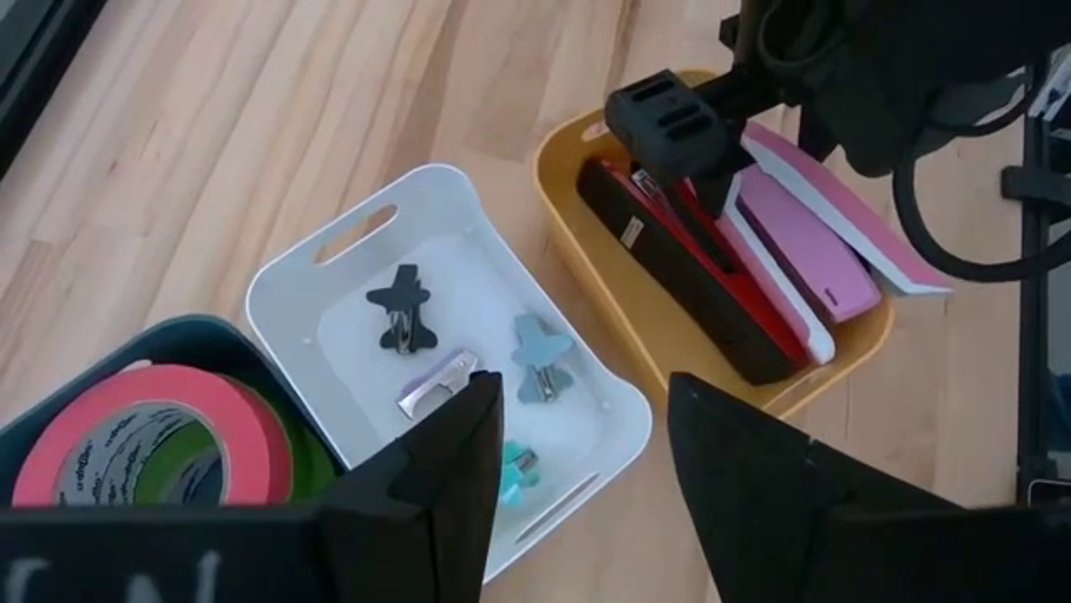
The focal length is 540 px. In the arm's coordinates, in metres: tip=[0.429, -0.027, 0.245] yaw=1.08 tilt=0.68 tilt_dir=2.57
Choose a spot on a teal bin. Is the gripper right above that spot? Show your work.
Teal bin: at (102, 367)
Where the gripper would land: (532, 462)
Error right in the picture ≈ -0.218 m
Error up in the picture ≈ 0.040 m
Picture right, in the arm's axes = (cos(yaw), sin(yaw)) = (cos(1.08), sin(1.08)) = (0.471, 0.882)
Picture up, in the arm's axes = (-sin(yaw), cos(yaw)) = (-0.882, 0.471)
Move = error right * picture right + error up * picture up = -0.218 * (0.471, 0.882) + 0.040 * (-0.882, 0.471) = (-0.138, -0.173) m
New position = tip + move = (0.429, -0.027) + (-0.138, -0.173) = (0.291, -0.200) m
Distance to move = sqrt((-0.138)^2 + (-0.173)^2) = 0.221 m
Lined up (within 0.02 m)? 0.221 >= 0.02, so no
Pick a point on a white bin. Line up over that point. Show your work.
White bin: at (318, 267)
Where the gripper would land: (532, 462)
Error right in the picture ≈ -0.126 m
Error up in the picture ≈ 0.105 m
Picture right, in the arm's axes = (cos(yaw), sin(yaw)) = (cos(1.08), sin(1.08)) = (0.471, 0.882)
Picture up, in the arm's axes = (-sin(yaw), cos(yaw)) = (-0.882, 0.471)
Move = error right * picture right + error up * picture up = -0.126 * (0.471, 0.882) + 0.105 * (-0.882, 0.471) = (-0.152, -0.062) m
New position = tip + move = (0.429, -0.027) + (-0.152, -0.062) = (0.277, -0.089) m
Distance to move = sqrt((-0.152)^2 + (-0.062)^2) = 0.164 m
Lined up before the move (within 0.02 m)? 0.164 >= 0.02, so no
